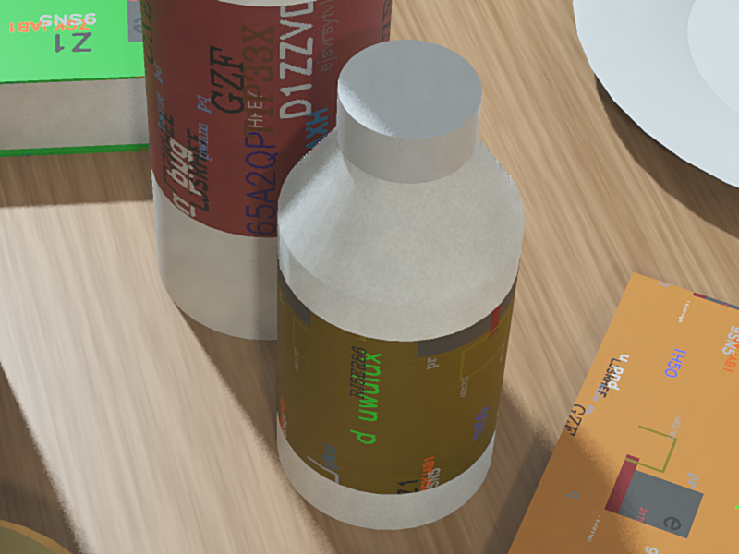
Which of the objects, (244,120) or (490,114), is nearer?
(244,120)

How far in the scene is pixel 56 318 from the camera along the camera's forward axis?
51.8 cm

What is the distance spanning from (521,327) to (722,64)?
121mm

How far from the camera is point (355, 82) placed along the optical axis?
40.5 centimetres

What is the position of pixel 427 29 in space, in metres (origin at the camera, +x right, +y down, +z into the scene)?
(0.018, -0.076, 0.600)

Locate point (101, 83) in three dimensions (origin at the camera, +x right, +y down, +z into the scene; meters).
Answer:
(-0.074, -0.054, 0.543)

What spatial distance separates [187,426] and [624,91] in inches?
6.50

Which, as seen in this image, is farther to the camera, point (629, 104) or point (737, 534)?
point (629, 104)

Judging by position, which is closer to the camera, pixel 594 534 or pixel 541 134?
pixel 594 534

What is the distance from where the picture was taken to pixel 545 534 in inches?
18.15

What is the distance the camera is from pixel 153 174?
500 millimetres

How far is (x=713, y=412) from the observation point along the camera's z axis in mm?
487

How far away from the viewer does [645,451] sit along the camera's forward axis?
47.8cm

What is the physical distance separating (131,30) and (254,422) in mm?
125

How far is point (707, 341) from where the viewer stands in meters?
0.502

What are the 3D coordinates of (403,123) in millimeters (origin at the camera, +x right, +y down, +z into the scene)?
(7, -31, 398)

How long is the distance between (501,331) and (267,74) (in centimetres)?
7.9

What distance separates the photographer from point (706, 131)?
558mm

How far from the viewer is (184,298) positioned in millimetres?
517

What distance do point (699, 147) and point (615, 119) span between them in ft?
0.113

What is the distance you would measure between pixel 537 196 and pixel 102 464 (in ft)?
0.492
